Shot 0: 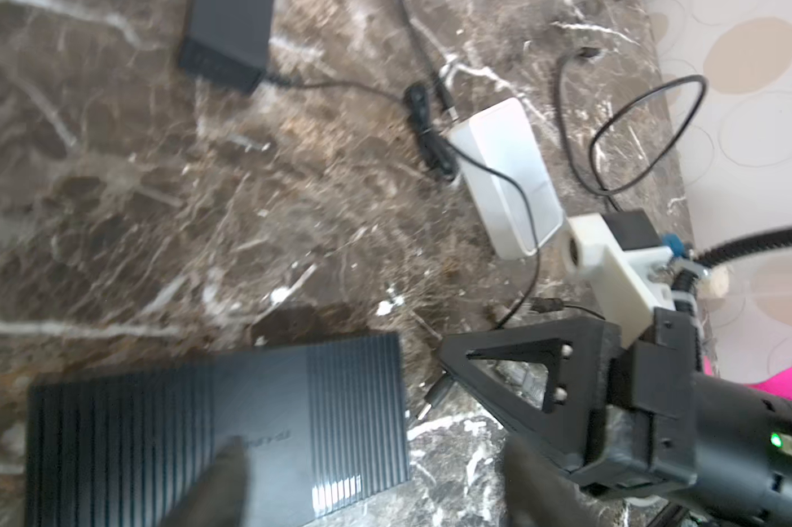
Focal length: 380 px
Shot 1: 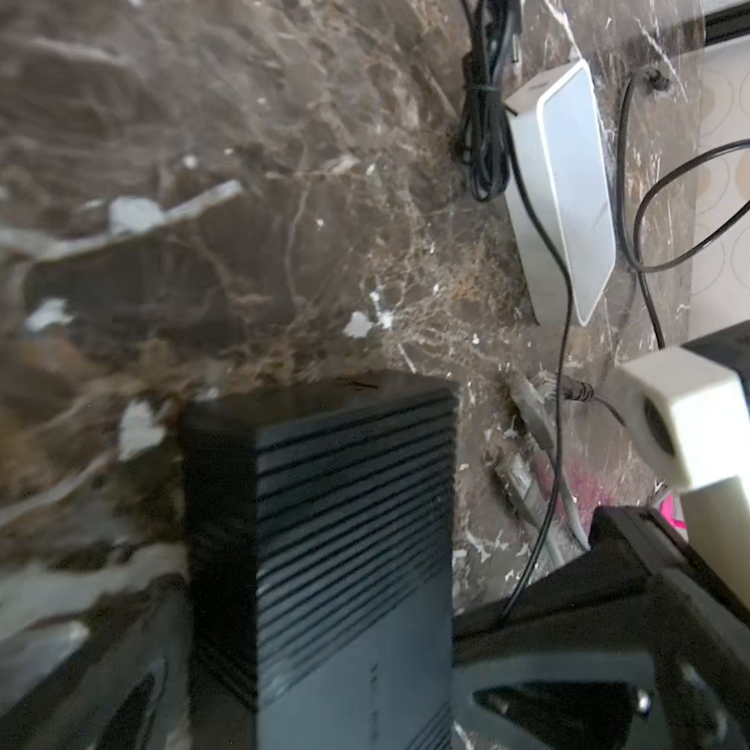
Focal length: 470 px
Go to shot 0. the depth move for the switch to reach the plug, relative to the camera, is farther
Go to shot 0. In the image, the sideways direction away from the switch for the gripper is right.
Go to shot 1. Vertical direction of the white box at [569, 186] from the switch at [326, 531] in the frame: up
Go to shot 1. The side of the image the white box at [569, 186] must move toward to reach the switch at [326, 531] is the left.
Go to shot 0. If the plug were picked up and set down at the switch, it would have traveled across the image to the left.
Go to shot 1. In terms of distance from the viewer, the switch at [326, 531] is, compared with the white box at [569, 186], closer.
